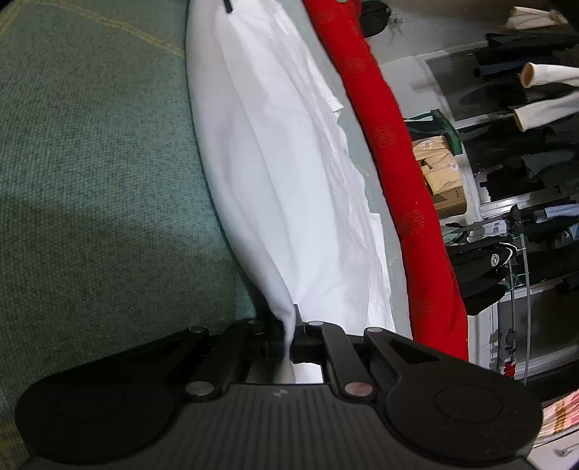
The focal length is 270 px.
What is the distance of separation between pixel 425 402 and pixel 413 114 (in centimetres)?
248.7

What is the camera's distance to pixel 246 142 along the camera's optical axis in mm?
122

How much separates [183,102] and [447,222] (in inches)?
78.92

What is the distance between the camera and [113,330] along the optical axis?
0.229ft

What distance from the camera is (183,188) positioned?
0.341 feet

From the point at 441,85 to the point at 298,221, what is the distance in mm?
2578

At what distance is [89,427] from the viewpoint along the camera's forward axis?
0.115 feet

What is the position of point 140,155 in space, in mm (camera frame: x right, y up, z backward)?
(-52, 35, -87)

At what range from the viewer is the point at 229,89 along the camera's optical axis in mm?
118

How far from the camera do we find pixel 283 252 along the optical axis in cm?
13.4

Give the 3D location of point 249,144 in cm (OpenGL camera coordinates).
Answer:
(-1.5, 5.1, -12.3)

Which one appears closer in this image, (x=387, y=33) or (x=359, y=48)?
(x=359, y=48)

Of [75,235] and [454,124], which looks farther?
[454,124]

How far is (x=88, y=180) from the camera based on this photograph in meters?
0.068

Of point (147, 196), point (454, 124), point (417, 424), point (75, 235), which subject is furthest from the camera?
point (454, 124)

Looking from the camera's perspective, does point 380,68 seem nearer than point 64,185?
No

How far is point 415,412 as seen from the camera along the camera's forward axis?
0.045m

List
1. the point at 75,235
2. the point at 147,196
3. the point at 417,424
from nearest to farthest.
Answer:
the point at 417,424, the point at 75,235, the point at 147,196

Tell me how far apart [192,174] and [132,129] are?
34 mm

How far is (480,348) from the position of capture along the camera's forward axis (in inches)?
71.67

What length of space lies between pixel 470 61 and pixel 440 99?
58.4cm

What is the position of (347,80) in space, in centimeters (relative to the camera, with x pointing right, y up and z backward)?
(15.6, 39.7, -52.9)
